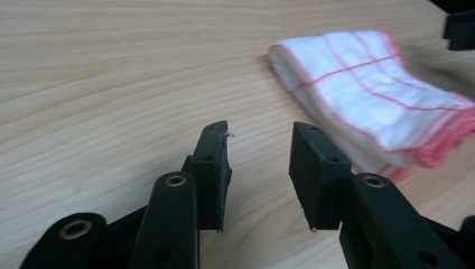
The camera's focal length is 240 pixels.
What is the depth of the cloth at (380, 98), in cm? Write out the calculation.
Real size ~ 12.3 cm
Edges: (317, 35), (443, 161)
Apparent size = sqrt((443 - 317)**2 + (161 - 35)**2) = 178 px
Distance = focal length * real size / apparent size = 240 * 12.3 / 178 = 16.6 cm
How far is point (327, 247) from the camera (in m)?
0.126
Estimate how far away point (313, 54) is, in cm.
18.0
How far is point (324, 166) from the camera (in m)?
0.075
